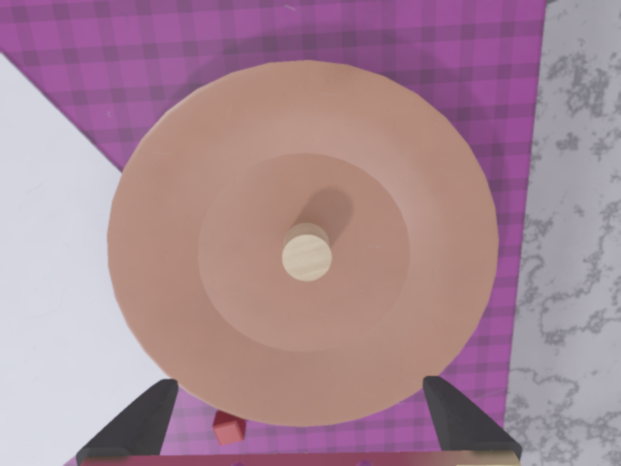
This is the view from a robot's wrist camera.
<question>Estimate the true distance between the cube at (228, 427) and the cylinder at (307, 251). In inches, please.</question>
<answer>6.1</answer>
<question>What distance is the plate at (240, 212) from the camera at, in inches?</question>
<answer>11.0</answer>
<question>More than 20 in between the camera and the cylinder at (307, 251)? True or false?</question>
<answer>False.</answer>
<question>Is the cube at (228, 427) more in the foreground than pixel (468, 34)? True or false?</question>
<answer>False.</answer>
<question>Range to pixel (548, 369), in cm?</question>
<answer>110.0</answer>
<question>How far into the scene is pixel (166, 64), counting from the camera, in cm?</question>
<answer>25.7</answer>
